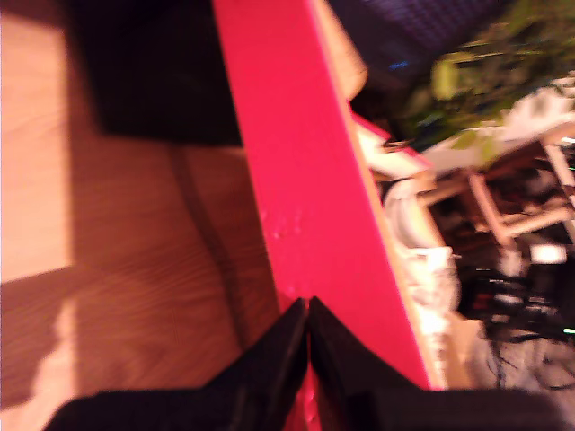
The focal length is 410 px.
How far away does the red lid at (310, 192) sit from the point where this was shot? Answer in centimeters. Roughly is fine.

about 14 cm

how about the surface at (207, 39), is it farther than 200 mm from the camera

yep

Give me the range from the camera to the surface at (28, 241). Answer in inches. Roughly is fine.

about 10 in

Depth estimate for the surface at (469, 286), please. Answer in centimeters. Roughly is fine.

about 50 cm

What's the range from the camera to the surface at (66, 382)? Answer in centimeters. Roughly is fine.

about 23 cm

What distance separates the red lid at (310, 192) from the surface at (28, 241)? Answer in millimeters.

about 196 mm

